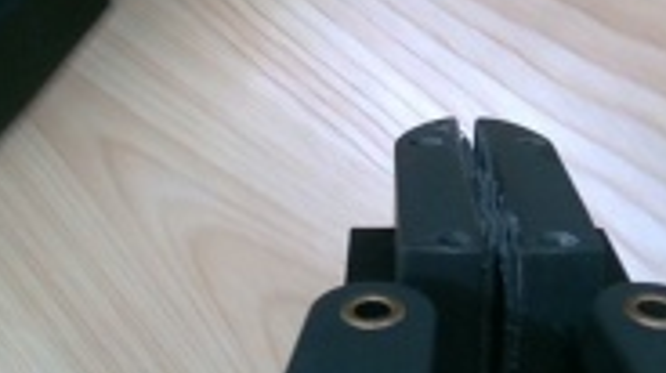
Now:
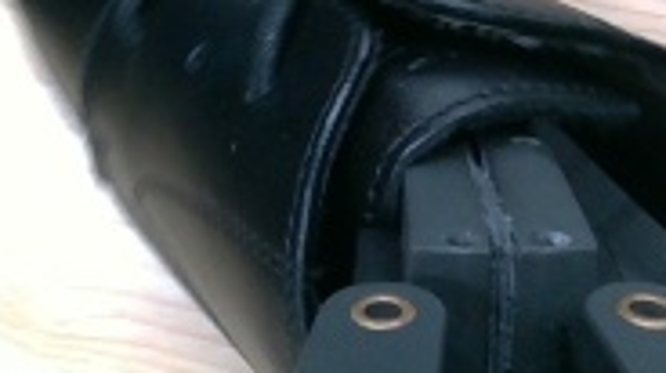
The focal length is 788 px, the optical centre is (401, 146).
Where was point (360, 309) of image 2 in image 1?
on the gripper
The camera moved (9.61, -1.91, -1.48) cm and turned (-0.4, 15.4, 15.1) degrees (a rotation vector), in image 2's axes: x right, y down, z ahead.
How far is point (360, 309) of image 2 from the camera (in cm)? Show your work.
Same point in image 1: it moves with the camera, so can't triangulate
Depth by eye ≈ 7.5 cm
